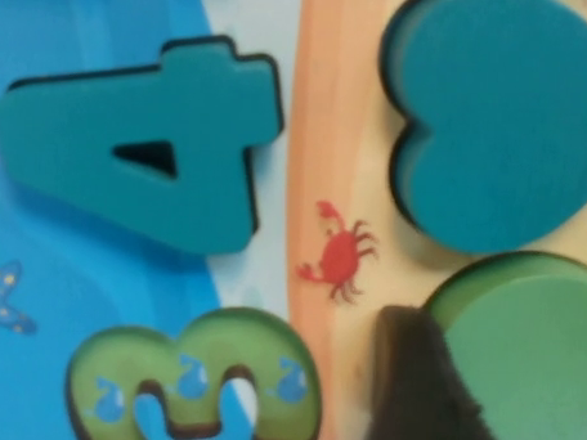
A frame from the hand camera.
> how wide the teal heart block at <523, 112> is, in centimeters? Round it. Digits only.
4
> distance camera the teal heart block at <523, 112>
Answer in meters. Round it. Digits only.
0.10
